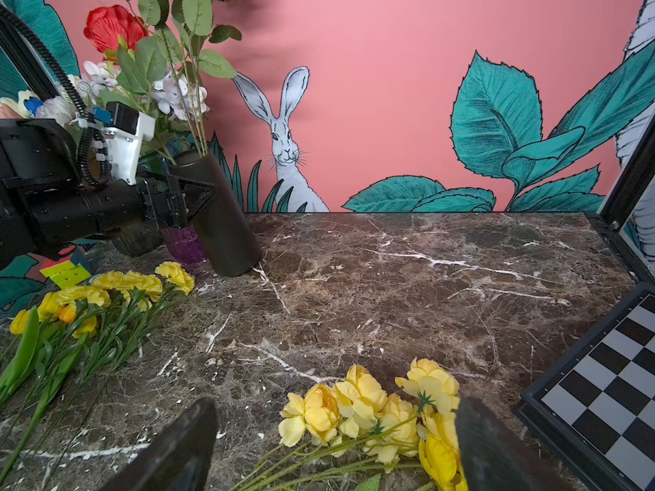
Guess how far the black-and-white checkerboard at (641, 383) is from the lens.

Roughly 10.7in from the viewpoint.

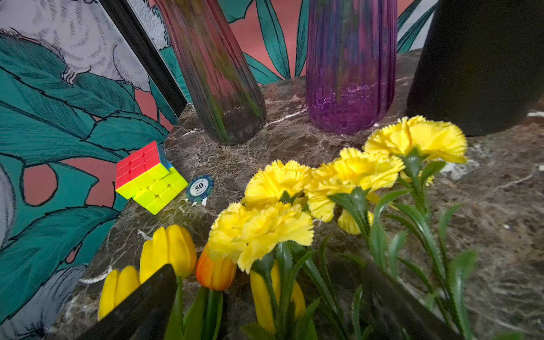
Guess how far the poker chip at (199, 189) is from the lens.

Roughly 9.9in from the viewpoint.

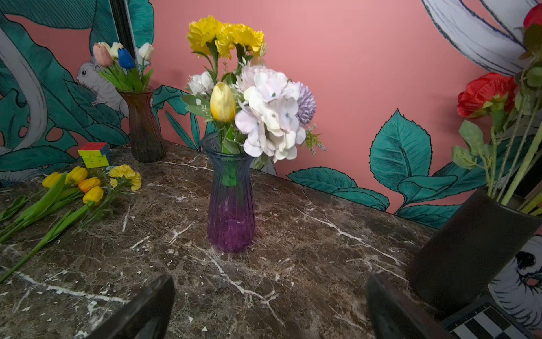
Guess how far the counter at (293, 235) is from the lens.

Roughly 18.2in from the viewpoint.

